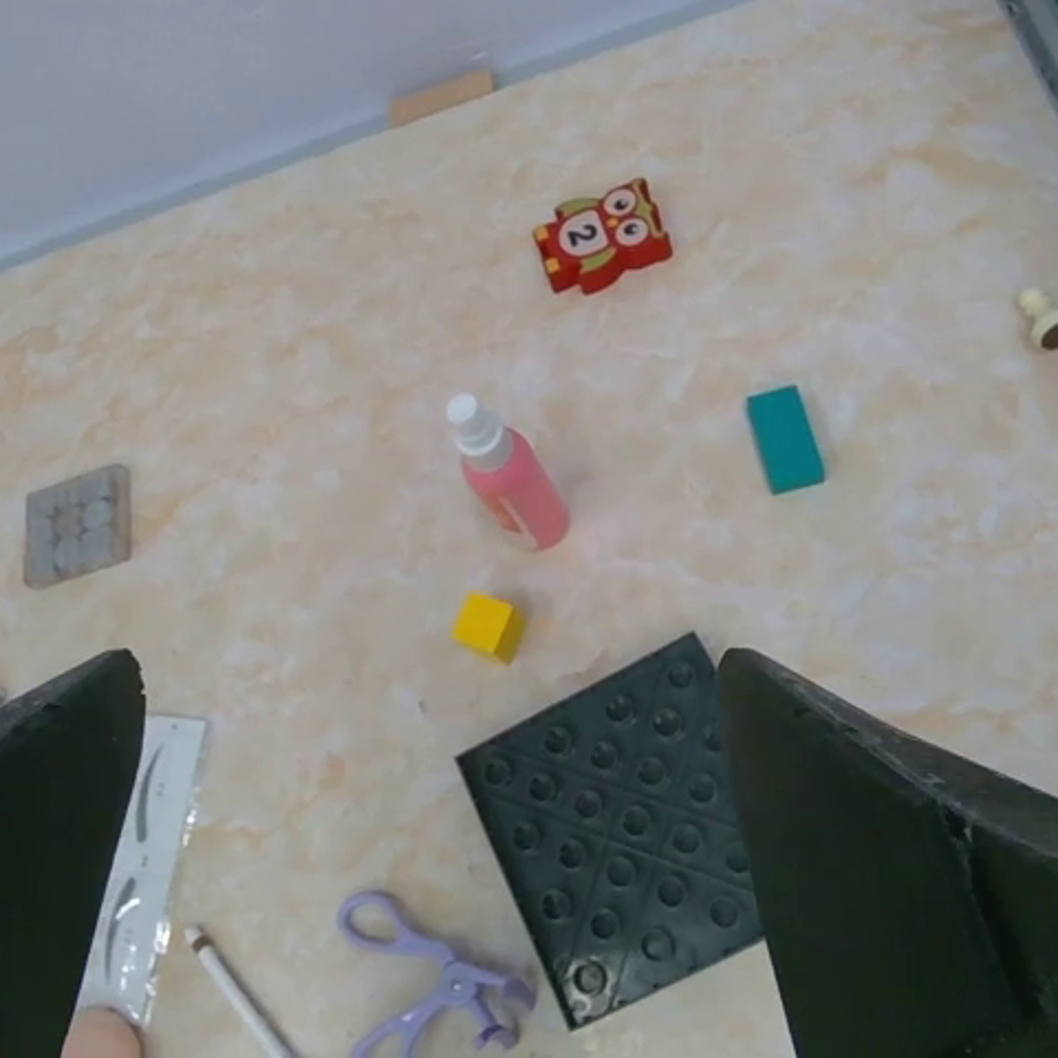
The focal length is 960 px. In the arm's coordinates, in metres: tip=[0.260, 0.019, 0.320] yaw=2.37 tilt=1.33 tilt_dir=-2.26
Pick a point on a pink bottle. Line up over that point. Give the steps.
Pink bottle: at (510, 483)
Spot straight below the gripper: (678, 874)
Error right in the image ≈ -0.048 m
Error up in the image ≈ 0.160 m
Image right, in the arm's axes = (cos(yaw), sin(yaw)) = (cos(2.37), sin(2.37)) = (-0.717, 0.697)
Image up, in the arm's axes = (-sin(yaw), cos(yaw)) = (-0.697, -0.717)
Move = error right · image right + error up · image up = -0.048 · (-0.717, 0.697) + 0.160 · (-0.697, -0.717) = (-0.077, -0.148) m
Target = tip + move = (0.260, 0.019) + (-0.077, -0.148) = (0.183, -0.129) m
Distance to move = √((-0.077)² + (-0.148)²) = 0.167 m
Lined up before moving (within 0.02 m)? 0.167 ≥ 0.02, so no
